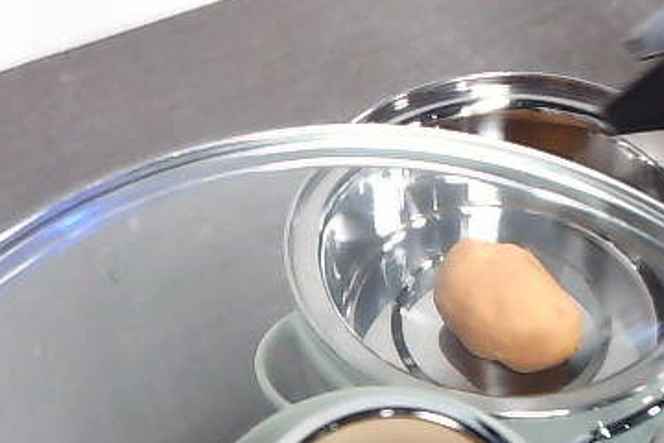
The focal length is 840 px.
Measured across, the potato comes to 6 cm.
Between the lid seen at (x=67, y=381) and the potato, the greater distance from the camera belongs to the lid.
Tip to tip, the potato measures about 9 cm.
